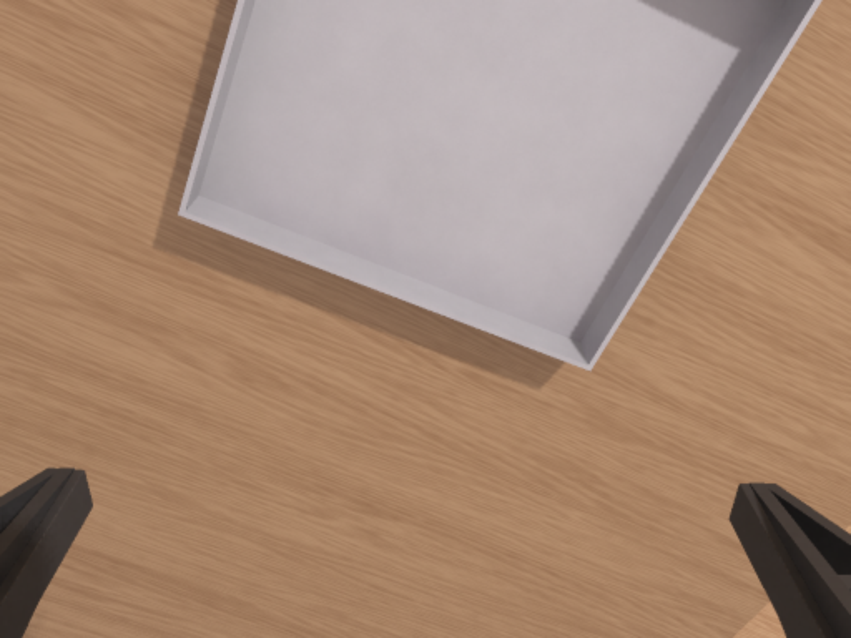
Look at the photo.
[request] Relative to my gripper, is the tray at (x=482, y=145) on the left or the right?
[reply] Confirmed: right.
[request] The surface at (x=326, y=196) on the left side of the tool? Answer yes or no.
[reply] yes
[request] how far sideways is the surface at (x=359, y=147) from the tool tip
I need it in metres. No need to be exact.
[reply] From here, 0.03 m to the left.
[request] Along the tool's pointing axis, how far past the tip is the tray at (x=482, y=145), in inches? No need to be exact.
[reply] The tray at (x=482, y=145): 12 in.
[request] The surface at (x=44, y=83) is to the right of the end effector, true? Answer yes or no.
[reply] no
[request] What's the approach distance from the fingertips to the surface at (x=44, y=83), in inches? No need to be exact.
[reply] 12 in from the fingertips.
